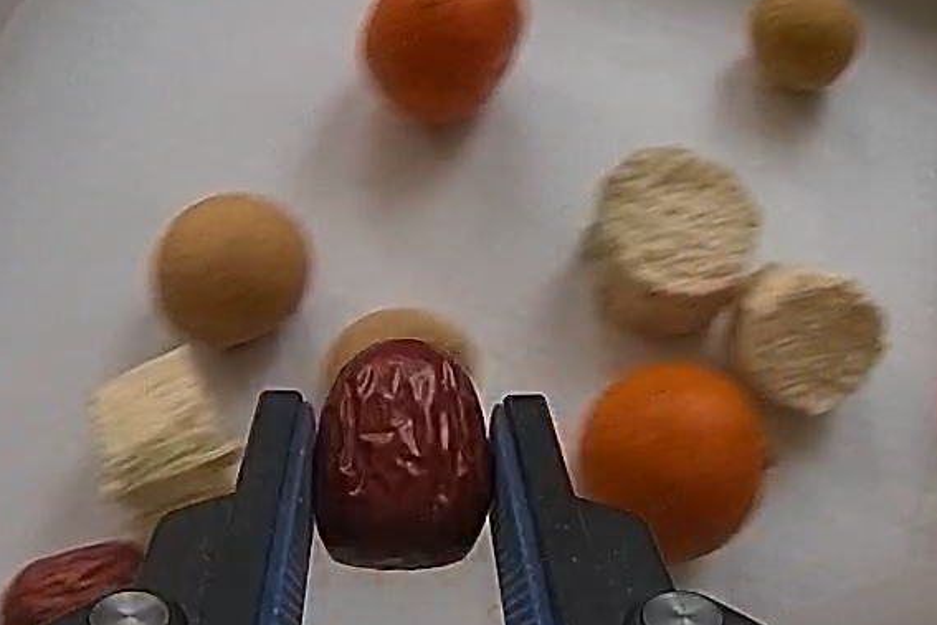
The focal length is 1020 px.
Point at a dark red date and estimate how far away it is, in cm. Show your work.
Location: (404, 447)
Endpoints: (402, 339), (402, 567)
Size in pixels = 567 − 339 = 228 px
Actual size ≈ 2.7 cm
Depth = focal length × actual size / size in pixels = 1020 × 2.7 / 228 = 12.1 cm
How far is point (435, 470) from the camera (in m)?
0.11
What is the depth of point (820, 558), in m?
0.16
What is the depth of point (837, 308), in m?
0.17
